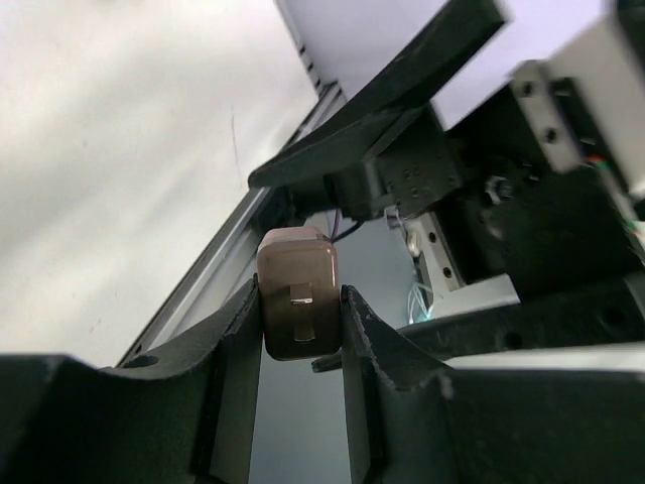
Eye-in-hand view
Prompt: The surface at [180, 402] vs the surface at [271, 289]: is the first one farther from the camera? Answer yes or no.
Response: No

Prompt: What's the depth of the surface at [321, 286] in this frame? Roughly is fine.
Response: It's roughly 13 centimeters from the lens.

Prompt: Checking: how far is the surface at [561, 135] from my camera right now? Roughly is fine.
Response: The camera is 14 centimeters from the surface at [561, 135].

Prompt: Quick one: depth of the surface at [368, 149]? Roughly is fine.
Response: The surface at [368, 149] sits about 20 centimeters away.

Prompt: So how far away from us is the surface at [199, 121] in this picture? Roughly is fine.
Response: Looks like 41 centimeters.

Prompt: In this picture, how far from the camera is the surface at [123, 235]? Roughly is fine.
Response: I'd estimate 32 centimeters.

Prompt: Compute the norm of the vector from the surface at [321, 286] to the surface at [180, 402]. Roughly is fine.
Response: That's roughly 10 centimeters.

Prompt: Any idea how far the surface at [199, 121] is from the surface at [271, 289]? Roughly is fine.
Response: It's about 33 centimeters.

